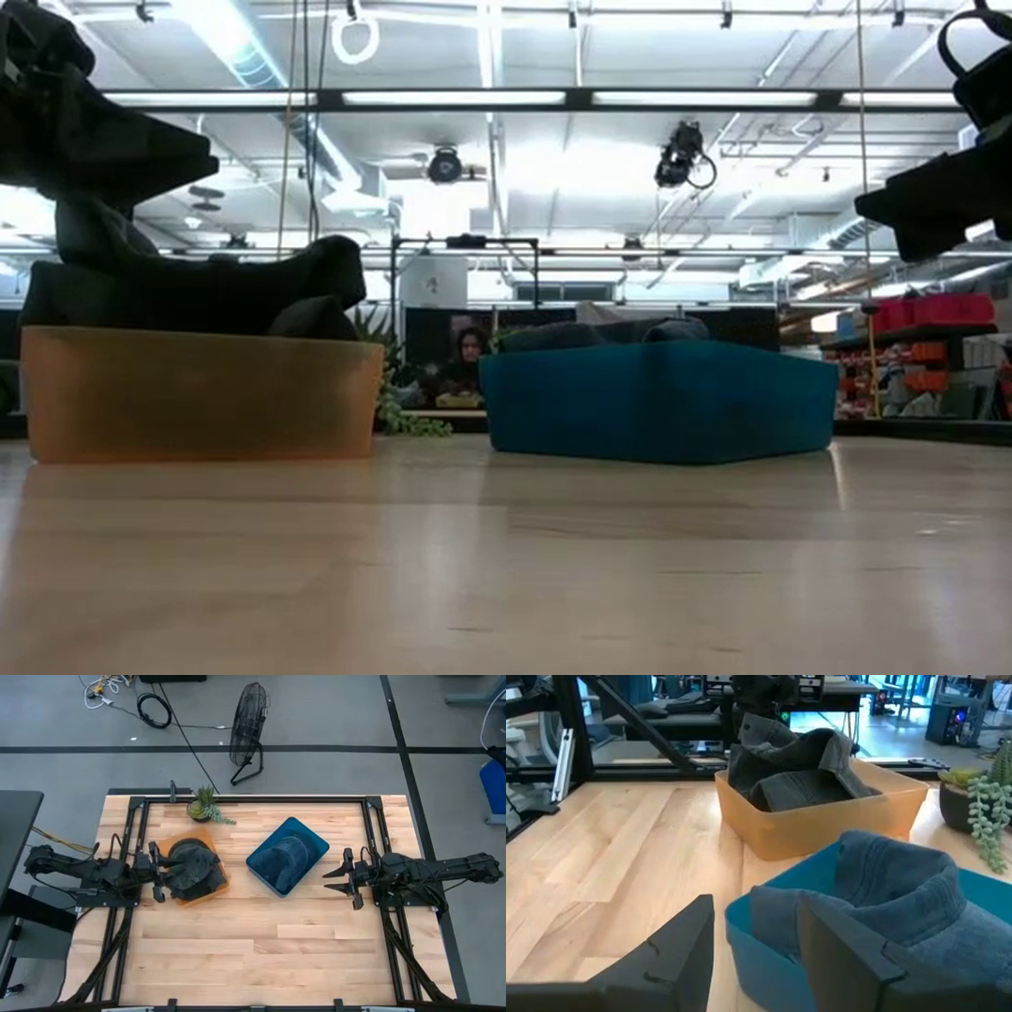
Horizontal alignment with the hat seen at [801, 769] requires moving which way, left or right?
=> Right.
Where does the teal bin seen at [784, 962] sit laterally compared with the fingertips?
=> Right 2.2 centimetres.
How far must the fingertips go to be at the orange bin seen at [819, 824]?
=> Approx. 34.2 centimetres.
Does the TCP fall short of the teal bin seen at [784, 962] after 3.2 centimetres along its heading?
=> Yes.
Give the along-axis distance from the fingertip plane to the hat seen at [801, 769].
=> Approx. 36.9 centimetres.
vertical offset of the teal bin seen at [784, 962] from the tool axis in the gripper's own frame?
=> Down 8.0 centimetres.
